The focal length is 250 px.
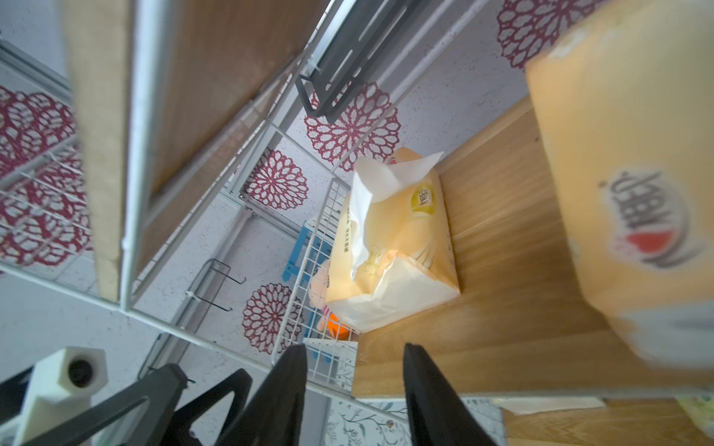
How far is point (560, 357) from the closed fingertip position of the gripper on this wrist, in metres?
0.093

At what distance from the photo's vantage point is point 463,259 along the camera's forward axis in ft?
0.597

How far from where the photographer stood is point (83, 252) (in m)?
0.491

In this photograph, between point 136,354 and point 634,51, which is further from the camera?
point 136,354

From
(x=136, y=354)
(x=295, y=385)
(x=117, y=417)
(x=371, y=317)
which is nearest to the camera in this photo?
(x=295, y=385)

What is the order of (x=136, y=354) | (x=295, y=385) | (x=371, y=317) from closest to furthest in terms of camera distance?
(x=295, y=385) → (x=371, y=317) → (x=136, y=354)

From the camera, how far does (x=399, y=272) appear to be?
148 millimetres

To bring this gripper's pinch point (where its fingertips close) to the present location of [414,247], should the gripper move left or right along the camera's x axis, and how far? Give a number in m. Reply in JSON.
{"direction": "right", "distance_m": 0.035}

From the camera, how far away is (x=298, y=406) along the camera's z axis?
85 mm

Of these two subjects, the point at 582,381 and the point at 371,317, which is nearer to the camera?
the point at 582,381

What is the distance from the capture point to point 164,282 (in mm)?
553

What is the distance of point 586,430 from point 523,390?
0.241 meters

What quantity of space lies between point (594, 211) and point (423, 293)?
0.102 meters

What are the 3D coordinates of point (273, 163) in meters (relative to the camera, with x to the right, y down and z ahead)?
(-0.205, -0.132, 0.641)

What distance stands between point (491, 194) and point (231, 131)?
0.590 ft

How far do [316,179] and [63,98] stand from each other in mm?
591

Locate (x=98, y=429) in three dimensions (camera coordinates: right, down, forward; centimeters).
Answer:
(-13.1, 10.1, 12.8)

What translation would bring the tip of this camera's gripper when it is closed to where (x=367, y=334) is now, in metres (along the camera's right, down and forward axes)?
(0.012, 0.045, 0.126)

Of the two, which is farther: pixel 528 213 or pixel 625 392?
pixel 528 213

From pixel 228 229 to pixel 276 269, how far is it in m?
0.168

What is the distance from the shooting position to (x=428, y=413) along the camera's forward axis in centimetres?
6.8

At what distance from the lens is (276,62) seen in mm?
136

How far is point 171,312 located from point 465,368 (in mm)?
616

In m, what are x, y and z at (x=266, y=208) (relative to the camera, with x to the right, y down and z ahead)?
(-0.267, -0.030, 0.758)

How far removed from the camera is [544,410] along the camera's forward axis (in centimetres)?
27.6

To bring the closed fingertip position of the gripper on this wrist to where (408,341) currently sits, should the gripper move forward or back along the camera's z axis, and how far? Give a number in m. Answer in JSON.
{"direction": "forward", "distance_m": 0.088}

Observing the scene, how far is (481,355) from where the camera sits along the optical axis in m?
0.139
